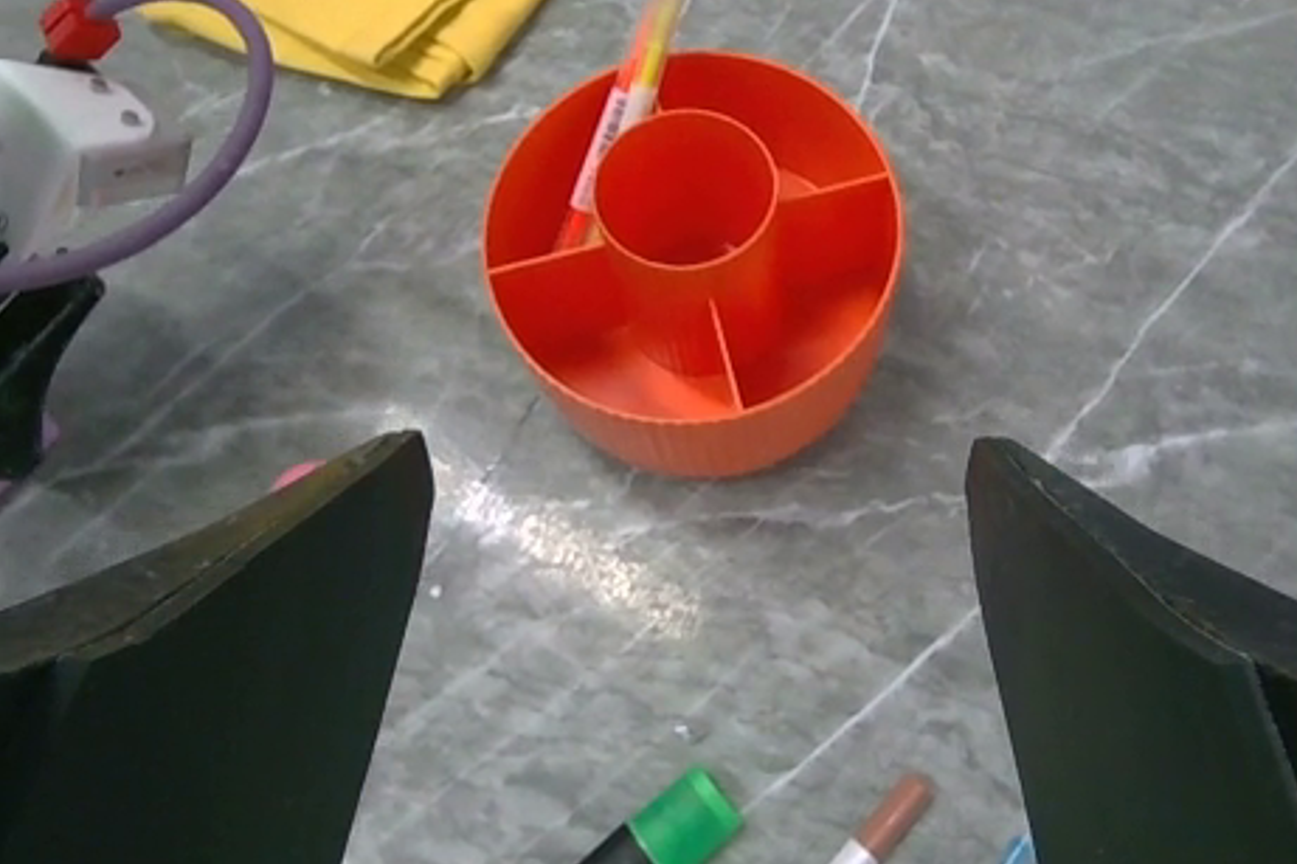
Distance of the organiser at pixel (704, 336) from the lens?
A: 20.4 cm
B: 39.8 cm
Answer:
B: 39.8 cm
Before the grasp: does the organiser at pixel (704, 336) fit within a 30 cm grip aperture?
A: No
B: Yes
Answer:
B: Yes
